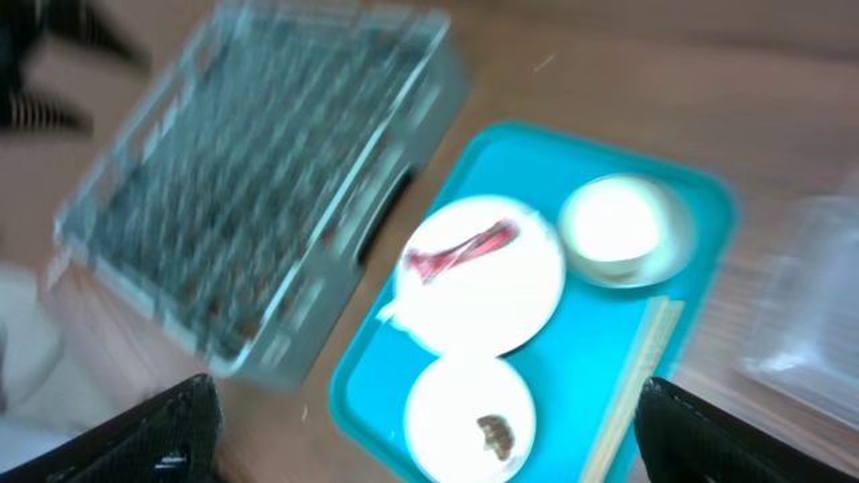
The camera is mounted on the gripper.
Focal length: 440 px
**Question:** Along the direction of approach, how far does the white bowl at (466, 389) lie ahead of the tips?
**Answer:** Around 26.2 cm

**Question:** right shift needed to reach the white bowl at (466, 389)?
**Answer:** Yes

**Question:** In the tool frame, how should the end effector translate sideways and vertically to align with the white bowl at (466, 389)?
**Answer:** 3.9 cm to the right / 24.6 cm down

